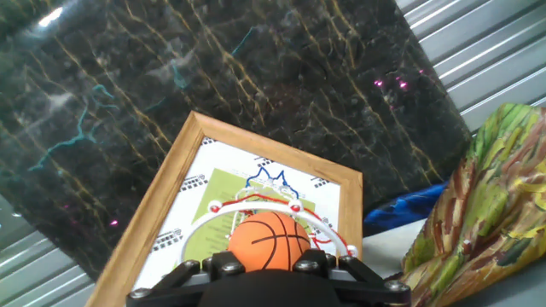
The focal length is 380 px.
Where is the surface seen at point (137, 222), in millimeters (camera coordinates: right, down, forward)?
(-144, 76, 405)

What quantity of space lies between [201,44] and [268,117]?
0.430 feet

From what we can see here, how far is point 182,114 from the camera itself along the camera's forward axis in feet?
1.77

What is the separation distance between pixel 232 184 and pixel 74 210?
266 mm

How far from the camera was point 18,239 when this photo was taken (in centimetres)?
59.2

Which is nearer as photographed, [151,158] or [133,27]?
[133,27]

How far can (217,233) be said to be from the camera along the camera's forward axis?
39.9 cm

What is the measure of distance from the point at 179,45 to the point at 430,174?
39.4cm

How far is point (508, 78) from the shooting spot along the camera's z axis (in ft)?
1.72

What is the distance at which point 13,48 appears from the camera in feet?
1.69

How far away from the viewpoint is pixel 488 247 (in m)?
0.51

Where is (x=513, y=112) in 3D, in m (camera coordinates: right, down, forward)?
(0.318, -0.049, 0.519)

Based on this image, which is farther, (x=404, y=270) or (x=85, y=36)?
(x=404, y=270)

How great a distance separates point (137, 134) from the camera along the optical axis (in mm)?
547

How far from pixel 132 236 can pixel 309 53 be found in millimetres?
312

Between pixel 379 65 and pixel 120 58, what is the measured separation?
34.6 centimetres

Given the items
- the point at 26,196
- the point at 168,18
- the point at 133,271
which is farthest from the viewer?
the point at 26,196

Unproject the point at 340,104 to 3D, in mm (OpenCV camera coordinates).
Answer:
(90, -63, 532)

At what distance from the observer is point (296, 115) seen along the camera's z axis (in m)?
0.54

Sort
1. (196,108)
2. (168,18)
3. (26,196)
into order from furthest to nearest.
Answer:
(26,196), (196,108), (168,18)

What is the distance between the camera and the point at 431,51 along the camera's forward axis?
51.4 cm

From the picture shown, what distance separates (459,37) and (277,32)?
239 millimetres

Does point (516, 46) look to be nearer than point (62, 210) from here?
Yes
